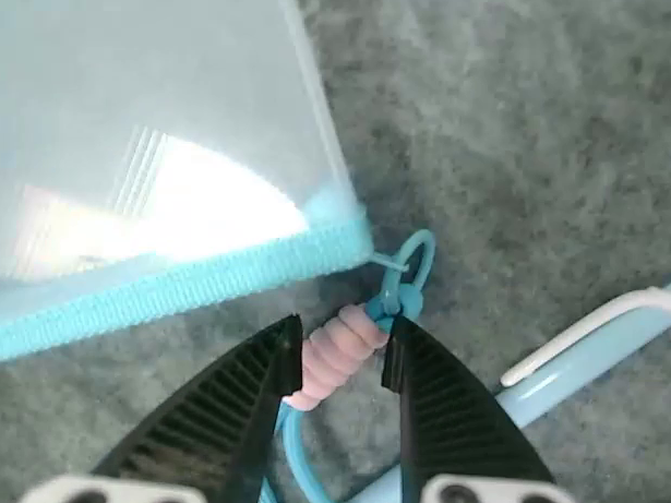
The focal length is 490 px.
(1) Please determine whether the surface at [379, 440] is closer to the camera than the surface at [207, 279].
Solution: No.
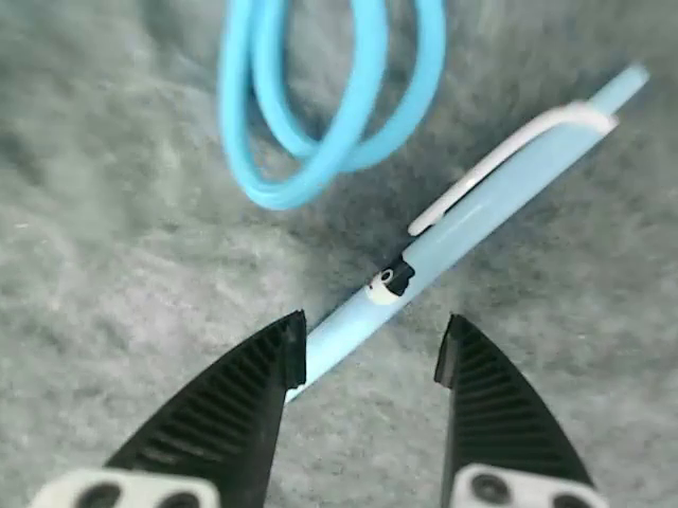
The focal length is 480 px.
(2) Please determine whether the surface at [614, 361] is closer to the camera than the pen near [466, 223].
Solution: No.
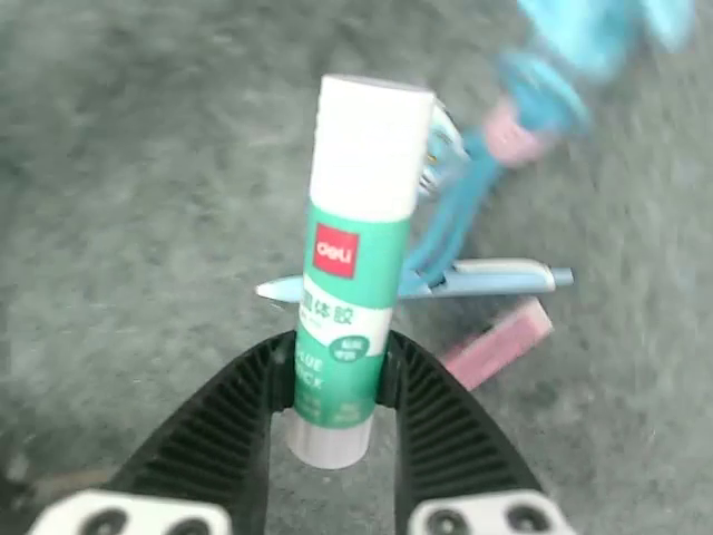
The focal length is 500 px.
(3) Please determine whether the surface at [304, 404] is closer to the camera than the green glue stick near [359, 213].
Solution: No.
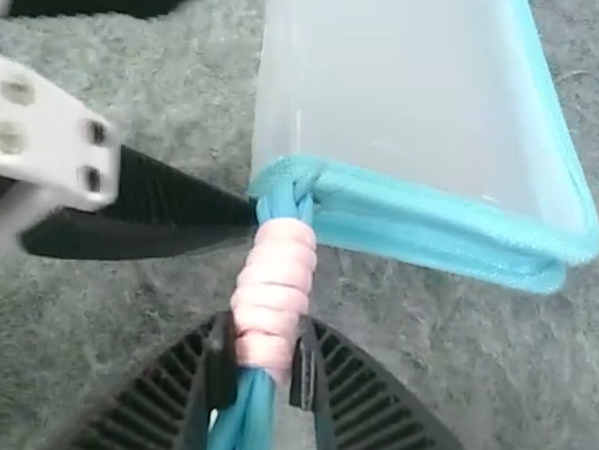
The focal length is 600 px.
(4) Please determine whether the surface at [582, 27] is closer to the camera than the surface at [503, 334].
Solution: No.
